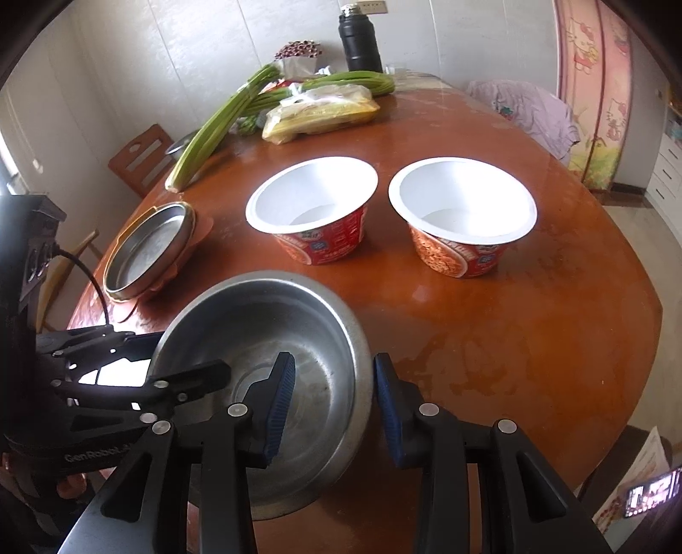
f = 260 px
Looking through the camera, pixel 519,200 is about 14.9 centimetres away.
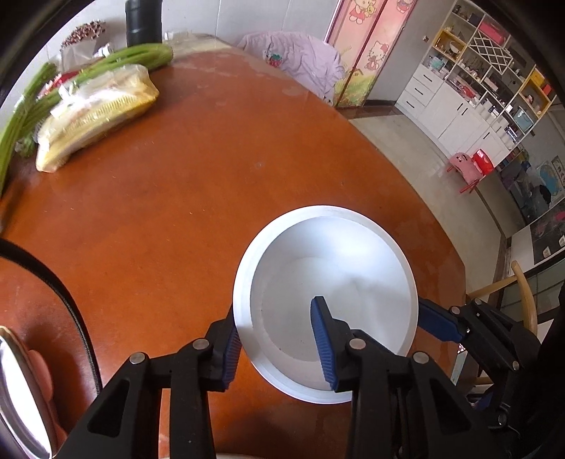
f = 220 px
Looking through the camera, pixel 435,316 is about 10.2 centimetres away.
